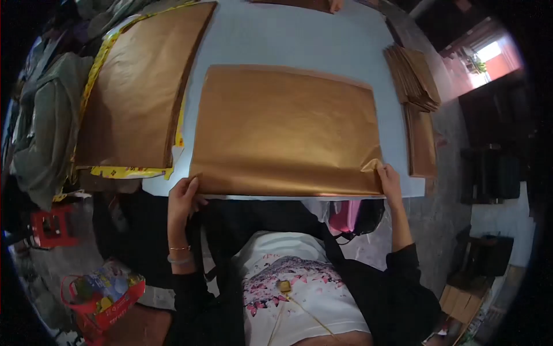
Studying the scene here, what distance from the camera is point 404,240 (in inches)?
13.54

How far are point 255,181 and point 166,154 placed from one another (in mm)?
237

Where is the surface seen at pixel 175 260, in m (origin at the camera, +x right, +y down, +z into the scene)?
(-0.214, 0.188, 0.320)

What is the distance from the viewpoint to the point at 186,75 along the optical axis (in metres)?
0.41

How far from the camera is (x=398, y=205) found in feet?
1.20

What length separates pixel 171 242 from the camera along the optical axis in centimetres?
32.0

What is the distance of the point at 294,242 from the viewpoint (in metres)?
0.43

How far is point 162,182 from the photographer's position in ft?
1.24

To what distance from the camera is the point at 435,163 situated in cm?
45.8

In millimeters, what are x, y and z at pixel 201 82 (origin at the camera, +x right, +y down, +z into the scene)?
(-193, -257, 410)

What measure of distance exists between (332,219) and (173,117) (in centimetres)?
91.7

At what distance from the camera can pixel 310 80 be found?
1.422ft

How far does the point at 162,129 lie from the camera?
0.39 meters

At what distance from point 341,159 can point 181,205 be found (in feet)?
1.30

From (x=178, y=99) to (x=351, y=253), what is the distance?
1.18 m

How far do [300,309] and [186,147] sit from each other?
409mm

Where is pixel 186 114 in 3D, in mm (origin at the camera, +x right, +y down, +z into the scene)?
(-220, -161, 400)
